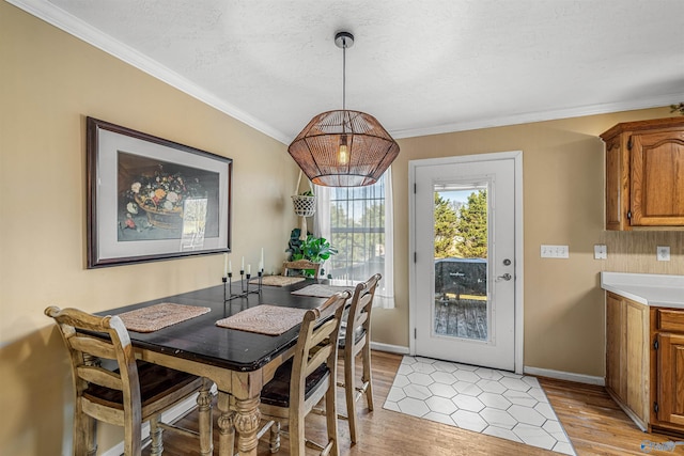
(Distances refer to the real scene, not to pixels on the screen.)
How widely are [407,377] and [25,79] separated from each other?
130 inches

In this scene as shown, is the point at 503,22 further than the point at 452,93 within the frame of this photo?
No

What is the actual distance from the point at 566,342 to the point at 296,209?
9.61ft

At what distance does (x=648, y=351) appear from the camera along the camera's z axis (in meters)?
2.06

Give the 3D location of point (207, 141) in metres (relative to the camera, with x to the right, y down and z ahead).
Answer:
(-1.11, -0.71, 2.53)

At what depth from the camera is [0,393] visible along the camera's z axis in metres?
1.40

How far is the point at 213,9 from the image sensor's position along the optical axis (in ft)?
5.08

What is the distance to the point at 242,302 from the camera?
2.03 meters

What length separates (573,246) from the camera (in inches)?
110

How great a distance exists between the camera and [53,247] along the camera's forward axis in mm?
1588

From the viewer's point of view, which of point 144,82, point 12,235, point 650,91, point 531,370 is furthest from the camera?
point 531,370

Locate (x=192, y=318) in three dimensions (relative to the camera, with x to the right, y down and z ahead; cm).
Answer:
(-81, 50, 168)

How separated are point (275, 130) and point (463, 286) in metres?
2.59

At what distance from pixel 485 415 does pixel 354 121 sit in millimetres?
2286

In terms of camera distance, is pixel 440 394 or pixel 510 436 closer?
pixel 510 436

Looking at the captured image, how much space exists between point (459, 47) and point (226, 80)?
1.63 meters

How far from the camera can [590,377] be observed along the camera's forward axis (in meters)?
2.75

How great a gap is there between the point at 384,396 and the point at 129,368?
1930 mm

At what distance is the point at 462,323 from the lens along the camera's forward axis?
317 cm

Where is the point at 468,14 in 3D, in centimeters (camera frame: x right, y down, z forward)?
(65, -109, 157)

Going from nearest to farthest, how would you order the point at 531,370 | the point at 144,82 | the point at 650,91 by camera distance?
the point at 144,82
the point at 650,91
the point at 531,370

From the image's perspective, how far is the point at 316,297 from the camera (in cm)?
221
